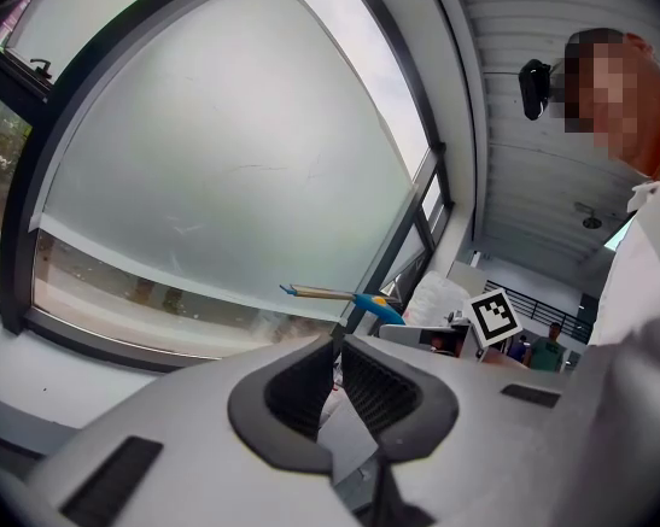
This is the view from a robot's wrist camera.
What's the 3D distance the point at (198, 180) to the point at (393, 269)? Roughly is fine. 1535 millimetres
Measure the straight-line distance from the point at (231, 157) to the point at (391, 232). Roughly is fine. 1148 millimetres
Seen from the camera, which is farther off, the point at (198, 180) or the point at (391, 232)? the point at (391, 232)
between the point at (489, 180) and the point at (356, 164) which is further from camera the point at (489, 180)
By what amount is the point at (393, 269) deeper than the point at (342, 226)? Roughly is fine. 605 millimetres
